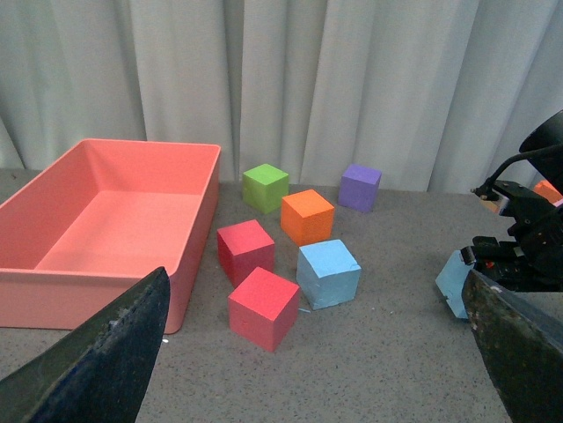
Quick one: the light-blue foam cube at [329, 272] wider than 3.9 cm?
Answer: yes
Measured from the camera's view, what's the offset of the orange foam cube at [308, 215] from the light-blue foam cube at [329, 272] in left/right, up/down and forward/back?
Answer: 1.7 cm to the left, 6.9 cm up and 10.4 cm forward
